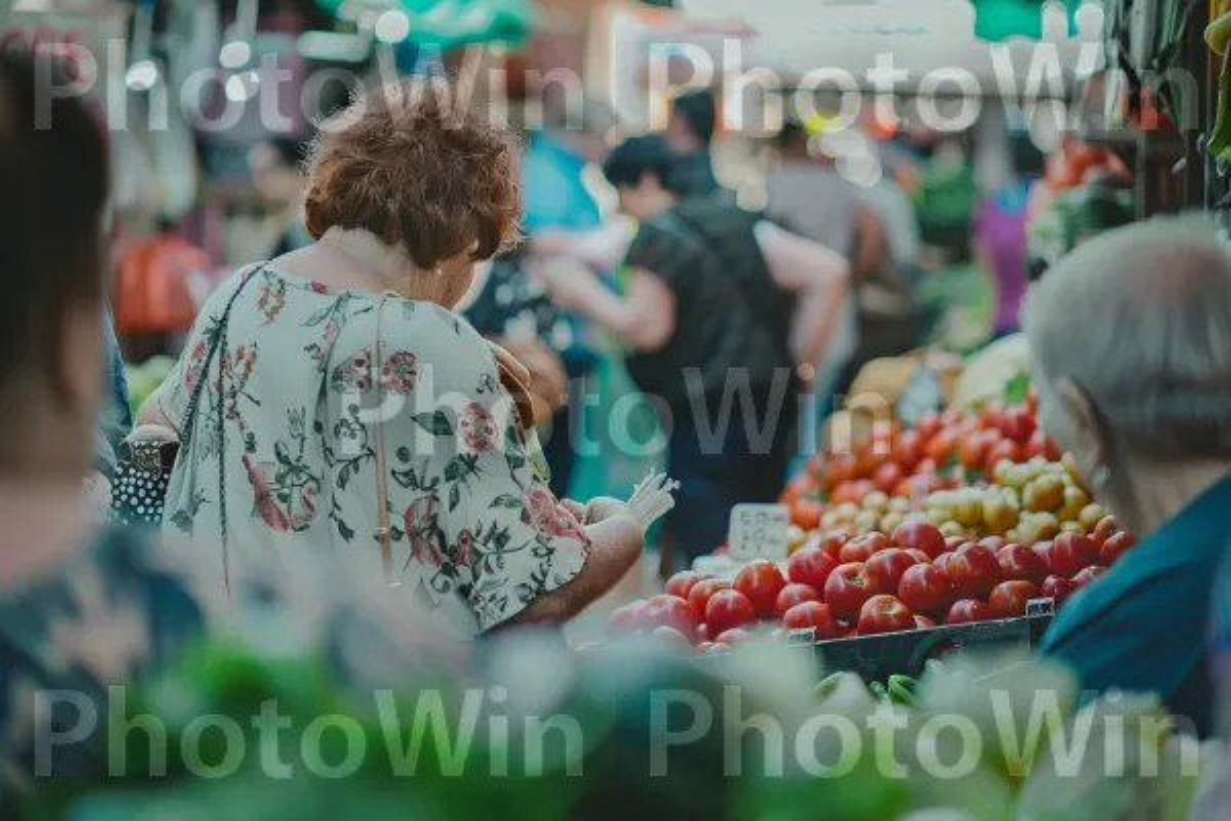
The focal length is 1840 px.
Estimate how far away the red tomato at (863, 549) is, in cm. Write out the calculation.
Edges: (837, 555), (888, 541)
Real size ≈ 9.8 cm
Size in pixels = sqrt((888 - 837)^2 + (555 - 541)^2) = 53 px
Depth = focal length * real size / size in pixels = 1840 * 9.8 / 53 = 340.2 cm
